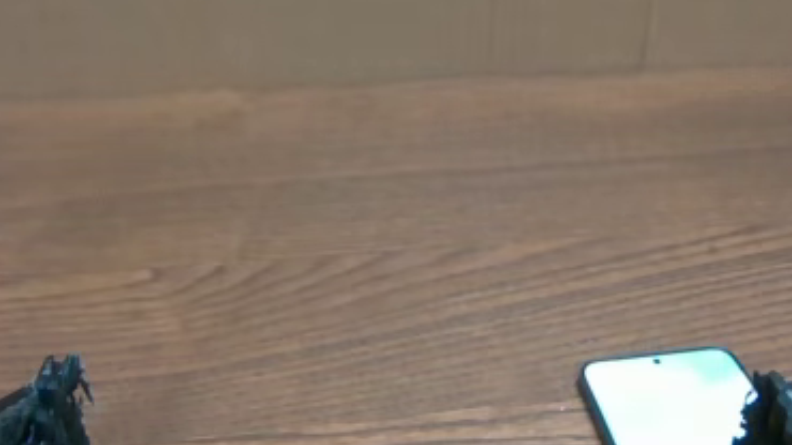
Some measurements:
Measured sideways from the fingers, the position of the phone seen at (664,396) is 4.3 in to the right.
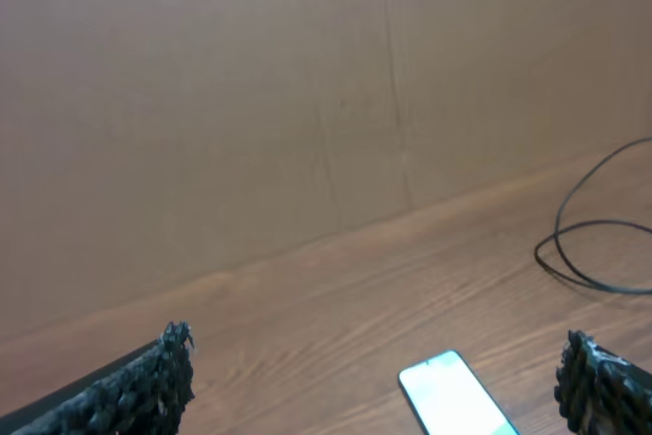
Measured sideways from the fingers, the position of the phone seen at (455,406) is 3.0 in to the right.
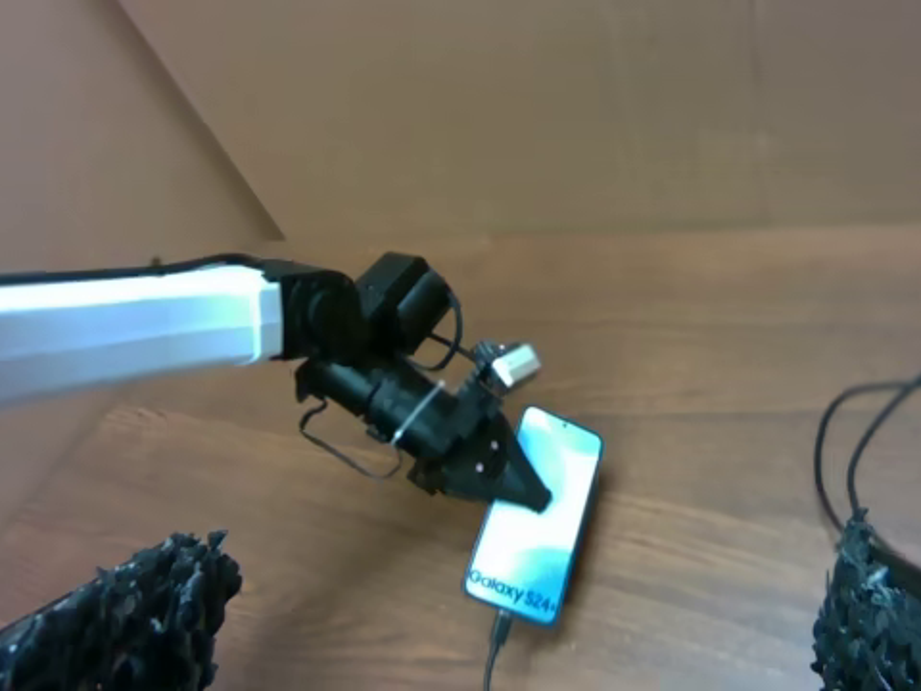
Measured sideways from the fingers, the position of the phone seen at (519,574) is 0.4 in to the left.
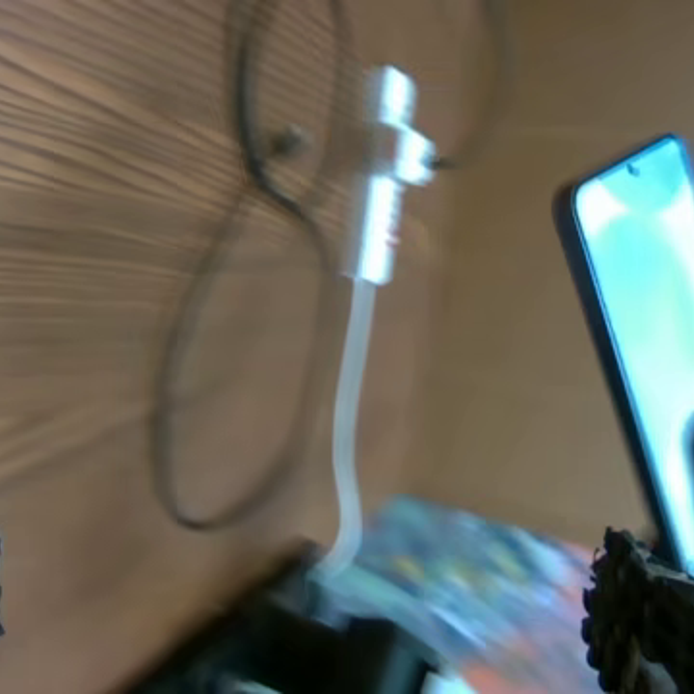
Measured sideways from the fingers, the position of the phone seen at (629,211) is 4.2 in to the right.
